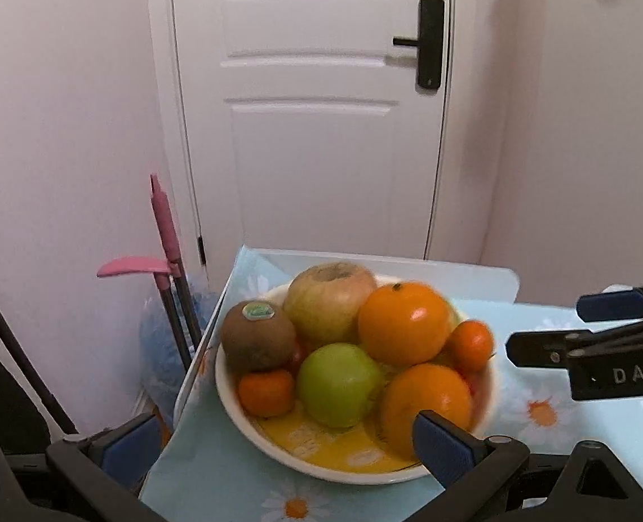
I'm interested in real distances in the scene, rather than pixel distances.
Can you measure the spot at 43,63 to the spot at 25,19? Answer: 10.6 cm
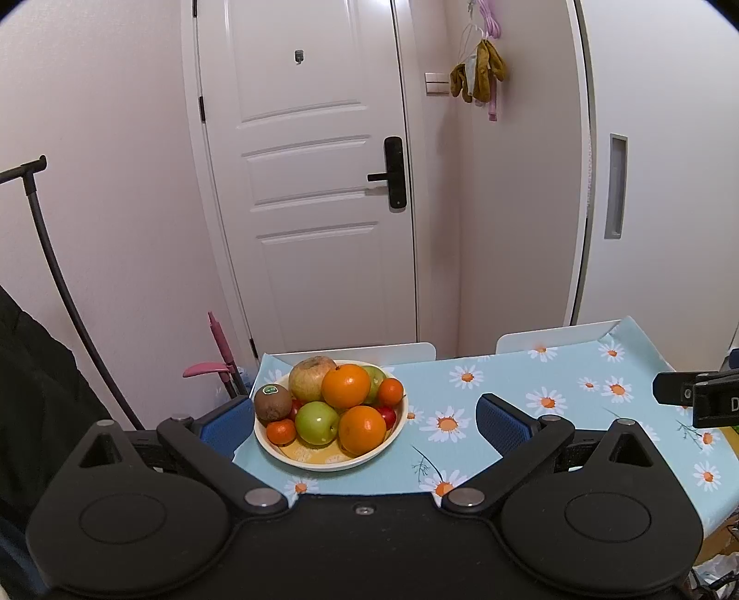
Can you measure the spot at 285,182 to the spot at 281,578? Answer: 134.3 cm
